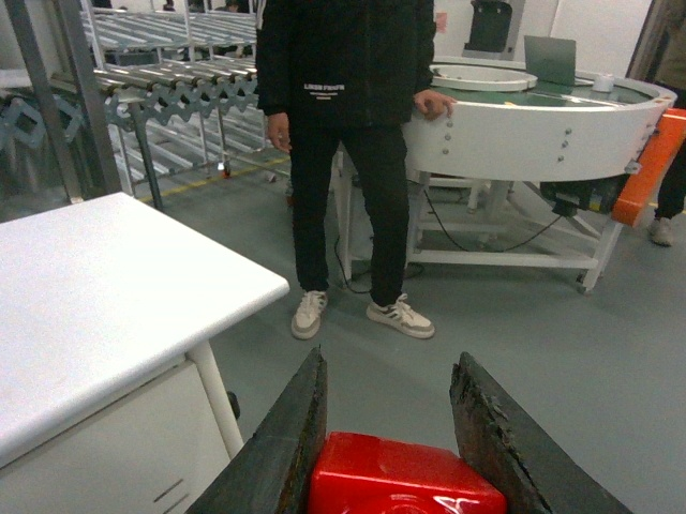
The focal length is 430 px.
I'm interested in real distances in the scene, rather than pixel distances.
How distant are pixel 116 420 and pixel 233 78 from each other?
189.3cm

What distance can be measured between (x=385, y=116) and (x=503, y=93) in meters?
0.809

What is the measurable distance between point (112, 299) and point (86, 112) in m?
0.704

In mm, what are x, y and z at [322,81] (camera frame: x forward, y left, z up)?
(1265, 74, 552)

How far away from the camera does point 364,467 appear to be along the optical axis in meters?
0.075

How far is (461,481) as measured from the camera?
82 millimetres

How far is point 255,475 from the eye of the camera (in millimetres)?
65

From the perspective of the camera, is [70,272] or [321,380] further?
[70,272]

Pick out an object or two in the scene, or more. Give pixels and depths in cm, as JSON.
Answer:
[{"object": "white table", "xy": [95, 288], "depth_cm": 58.4}, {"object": "red block", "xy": [401, 481], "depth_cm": 7.1}]

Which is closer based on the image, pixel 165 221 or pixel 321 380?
pixel 321 380

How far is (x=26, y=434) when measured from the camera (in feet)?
1.303

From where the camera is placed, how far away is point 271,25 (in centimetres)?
123.0

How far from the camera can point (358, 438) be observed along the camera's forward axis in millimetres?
90

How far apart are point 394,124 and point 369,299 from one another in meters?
0.802

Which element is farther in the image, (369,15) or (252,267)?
(369,15)

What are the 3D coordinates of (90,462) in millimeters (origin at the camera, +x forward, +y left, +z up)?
(588, 350, -265)

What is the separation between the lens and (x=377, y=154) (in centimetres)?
137.4

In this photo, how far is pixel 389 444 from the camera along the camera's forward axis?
87 millimetres
